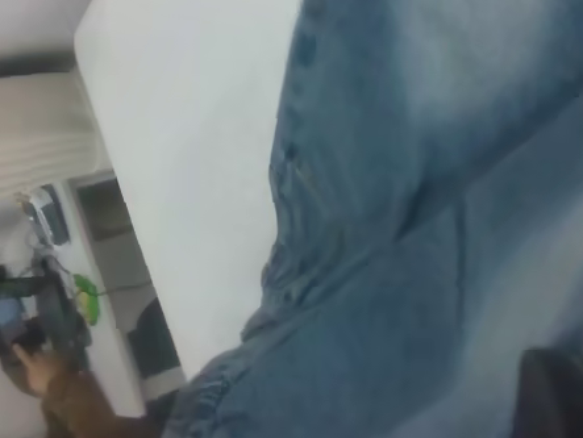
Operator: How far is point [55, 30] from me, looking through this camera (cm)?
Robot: That's 102.6 cm.
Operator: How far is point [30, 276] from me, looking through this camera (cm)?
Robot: That's 216.1 cm.
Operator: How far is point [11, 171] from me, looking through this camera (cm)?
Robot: That's 103.5 cm.
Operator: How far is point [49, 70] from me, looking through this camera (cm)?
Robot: That's 114.5 cm.
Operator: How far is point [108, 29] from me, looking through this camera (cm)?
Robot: That's 84.5 cm.
